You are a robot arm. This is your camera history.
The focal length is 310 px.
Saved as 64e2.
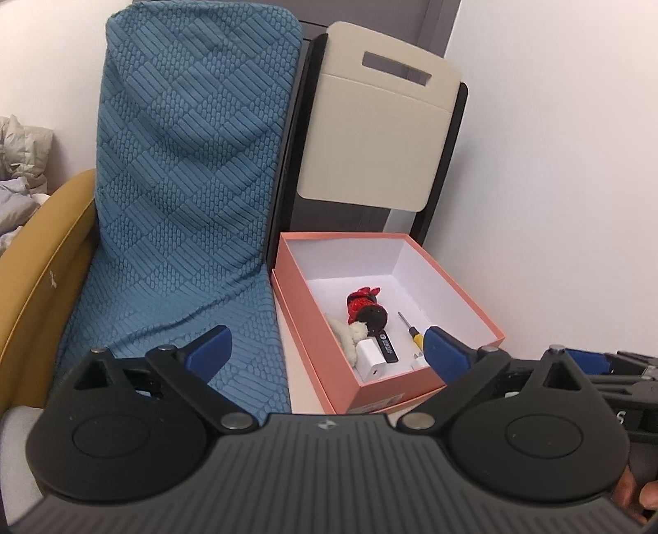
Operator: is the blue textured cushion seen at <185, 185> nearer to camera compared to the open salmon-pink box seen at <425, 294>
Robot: yes
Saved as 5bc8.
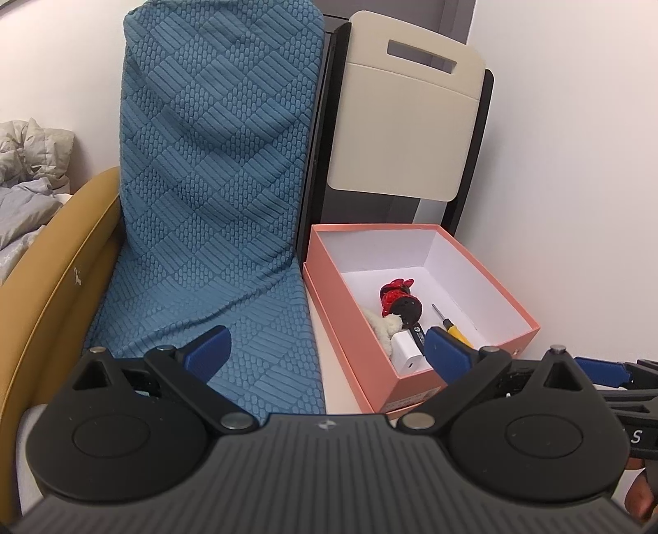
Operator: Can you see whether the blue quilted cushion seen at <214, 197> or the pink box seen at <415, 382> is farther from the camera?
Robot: blue quilted cushion
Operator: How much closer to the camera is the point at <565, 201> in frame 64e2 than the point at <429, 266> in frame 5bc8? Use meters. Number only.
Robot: 0.251
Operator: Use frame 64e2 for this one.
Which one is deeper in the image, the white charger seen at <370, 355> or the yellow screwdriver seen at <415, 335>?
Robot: yellow screwdriver
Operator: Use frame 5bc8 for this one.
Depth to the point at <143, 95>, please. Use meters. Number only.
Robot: 0.396
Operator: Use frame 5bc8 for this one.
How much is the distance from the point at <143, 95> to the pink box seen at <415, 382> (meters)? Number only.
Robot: 0.602
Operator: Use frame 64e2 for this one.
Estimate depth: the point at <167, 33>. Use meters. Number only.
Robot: 0.356
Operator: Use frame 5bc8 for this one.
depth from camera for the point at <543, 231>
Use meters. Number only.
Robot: 0.553
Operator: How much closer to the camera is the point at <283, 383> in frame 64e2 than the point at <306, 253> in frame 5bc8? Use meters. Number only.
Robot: 0.192
